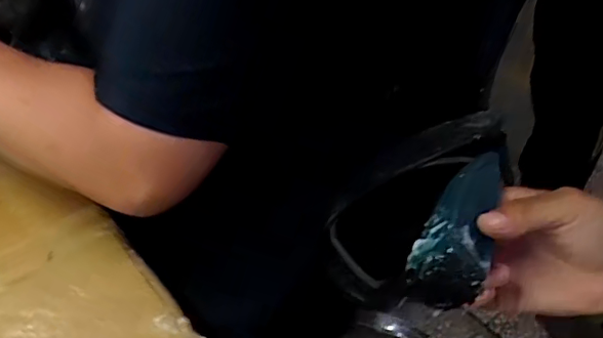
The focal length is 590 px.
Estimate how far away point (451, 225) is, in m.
0.316
